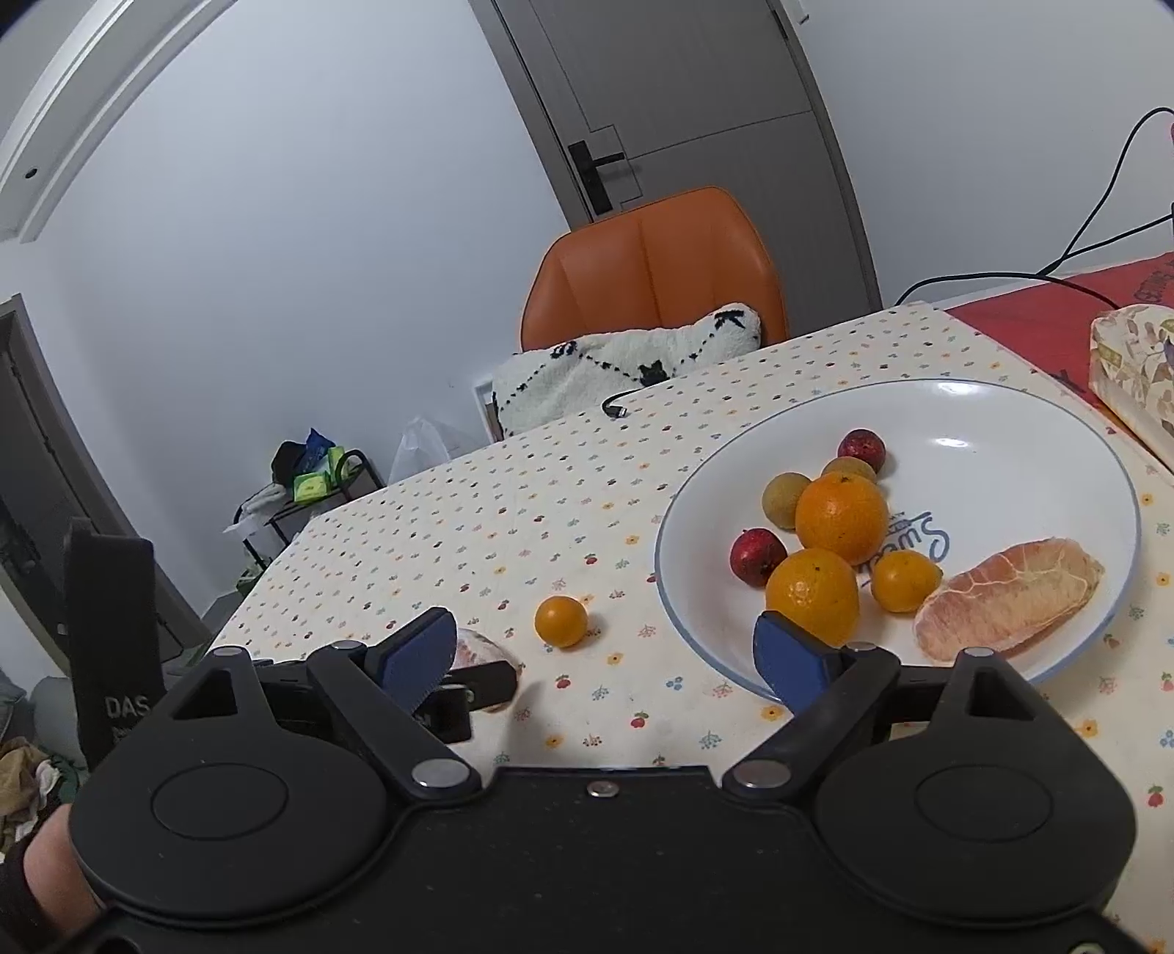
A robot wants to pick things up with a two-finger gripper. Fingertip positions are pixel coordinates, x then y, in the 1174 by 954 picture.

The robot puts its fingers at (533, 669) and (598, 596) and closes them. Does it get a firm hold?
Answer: Yes

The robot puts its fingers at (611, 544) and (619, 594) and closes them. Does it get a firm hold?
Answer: No

